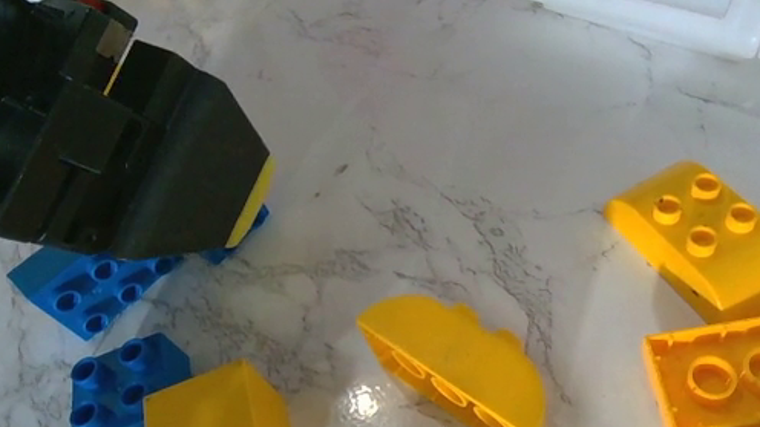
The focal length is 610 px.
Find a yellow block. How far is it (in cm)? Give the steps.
Location: (472, 369)
Endpoints: (377, 305), (543, 415)
Apparent size = √((543 − 377)² + (415 − 305)²) = 199 px
Physical size ≈ 5.9 cm
Depth = focal length × physical size ÷ apparent size = 610 × 5.9 ÷ 199 = 18.1 cm
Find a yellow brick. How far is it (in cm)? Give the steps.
Location: (723, 257)
Endpoints: (668, 280), (748, 204)
Apparent size = √((748 − 668)² + (280 − 204)²) = 110 px
Physical size ≈ 3.5 cm
Depth = focal length × physical size ÷ apparent size = 610 × 3.5 ÷ 110 = 19.4 cm
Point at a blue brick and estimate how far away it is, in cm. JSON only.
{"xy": [111, 383], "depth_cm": 19.4}
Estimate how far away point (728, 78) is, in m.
0.258
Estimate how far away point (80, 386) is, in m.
0.192
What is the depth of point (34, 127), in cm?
14.8
